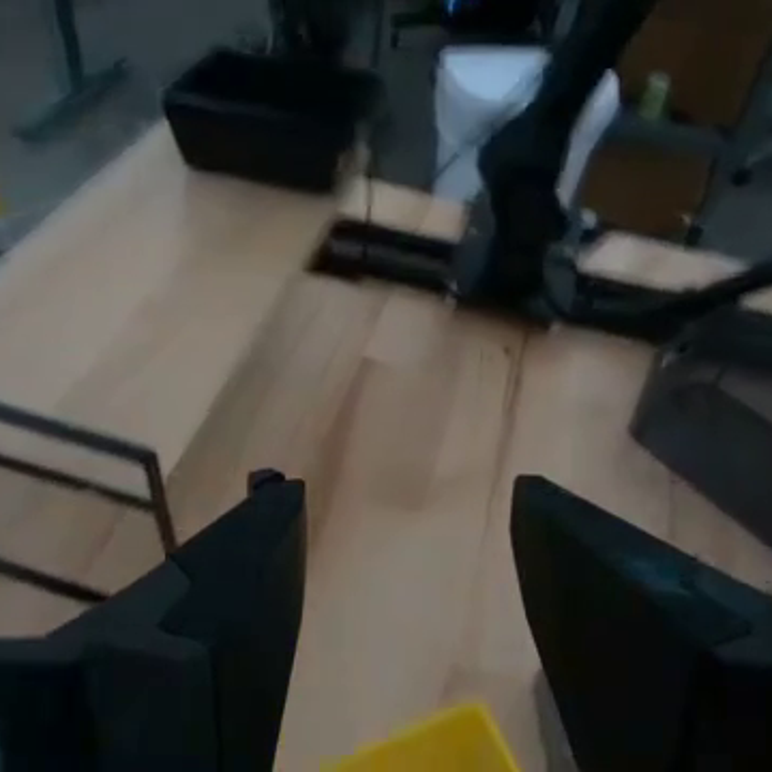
the yellow basket at (451, 743) L/R of the jaws ... Right.
tool tip to the yellow basket at (451, 743) along axis ... 7.9 inches.
wrist image vertical delta from the gripper axis to the yellow basket at (451, 743) ... 10.3 inches down.
